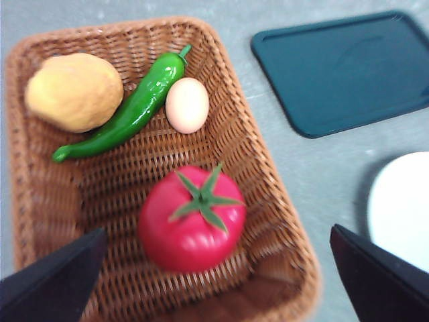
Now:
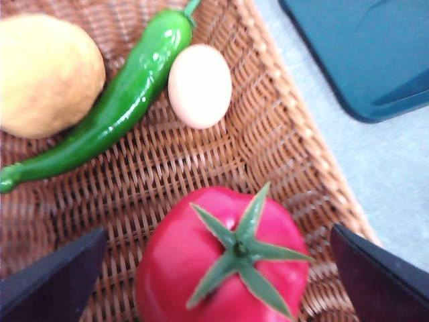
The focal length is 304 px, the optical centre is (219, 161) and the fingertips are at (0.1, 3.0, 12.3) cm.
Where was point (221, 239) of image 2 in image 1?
[191, 192]
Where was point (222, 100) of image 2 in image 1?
[201, 115]
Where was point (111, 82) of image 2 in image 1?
[127, 99]
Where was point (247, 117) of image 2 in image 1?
[219, 128]
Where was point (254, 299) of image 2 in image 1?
[207, 224]
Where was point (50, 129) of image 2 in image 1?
[87, 127]
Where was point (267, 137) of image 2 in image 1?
[231, 141]
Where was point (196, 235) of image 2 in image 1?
[177, 190]
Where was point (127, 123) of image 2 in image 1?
[136, 126]
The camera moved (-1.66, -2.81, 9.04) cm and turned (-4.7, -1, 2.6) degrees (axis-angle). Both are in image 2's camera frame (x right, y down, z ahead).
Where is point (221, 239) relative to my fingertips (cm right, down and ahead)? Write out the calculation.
Match in image 1: (191, 192)
Lens distortion: small
Without the rotation = (191, 192) rotated by (4.7, 1, -2.6) degrees = (197, 168)
Disparity in y = 168 - 239 = -71 px
Pixels from centre = 168 - 161 = 7 px
Depth = (focal length × move down - pixels from centre × move ahead) / disparity = (304 × (-2.81) - 7 × 9.04) / (-71) = (-854.24 - 63.28) / (-71) = -917.52 / (-71) = 12.9 cm
Right of the camera = (x - centre x) × depth / focal length = (221 - 219) × 12.9 / 304 = 0.1 cm
Down from the camera = (y - centre y) × depth / focal length = (239 - 161) × 12.9 / 304 = 3.3 cm
Offset = (right, down, depth) - fingertips = (0.1, 3.3, 12.9) - (0.1, 3.0, 12.3) = (0.0, 0.3, 0.6) cm
Is that point where the fingertips would close? yes
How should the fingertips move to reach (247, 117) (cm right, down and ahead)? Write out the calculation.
Match in image 1: (219, 128)
Lens distortion: small
Without the rotation = (219, 128) rotated by (4.7, 1, -2.6) degrees = (222, 102)
Disparity in x = 222 - 247 = -25 px
Pixels from centre = 222 - 219 = 3 px
Depth = (focal length × move right - pixels from centre × move ahead) / disparity = (304 × (-1.66) - 3 × 9.04) / (-25) = (-504.64 - 27.12) / (-25) = -531.76 / (-25) = 21.3 cm
Right of the camera = (x - centre x) × depth / focal length = (247 - 219) × 21.3 / 304 = 2.0 cm
Down from the camera = (y - centre y) × depth / focal length = (117 - 161) × 21.3 / 304 = -3.1 cm
Offset = (right, down, depth) - fingertips = (2.0, -3.1, 21.3) - (0.1, 3.0, 12.3) = (1.9, -6.1, 9.0) cm
Is that point where the fingertips would close? no
